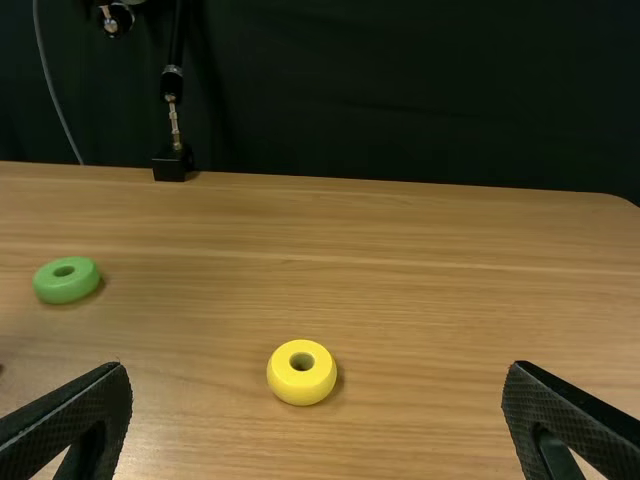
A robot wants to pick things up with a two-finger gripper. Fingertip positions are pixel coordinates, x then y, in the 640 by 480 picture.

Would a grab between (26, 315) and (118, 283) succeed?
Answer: No

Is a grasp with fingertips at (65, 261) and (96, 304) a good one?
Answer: Yes

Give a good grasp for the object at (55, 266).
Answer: [[23, 299], [112, 272]]

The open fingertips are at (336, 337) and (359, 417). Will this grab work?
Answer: No

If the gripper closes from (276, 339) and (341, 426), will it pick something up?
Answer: Yes

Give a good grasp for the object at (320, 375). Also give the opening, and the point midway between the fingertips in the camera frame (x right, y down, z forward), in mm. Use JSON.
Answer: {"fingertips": [[252, 378], [351, 381]], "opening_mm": 70, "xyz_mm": [-8, 99, 276]}

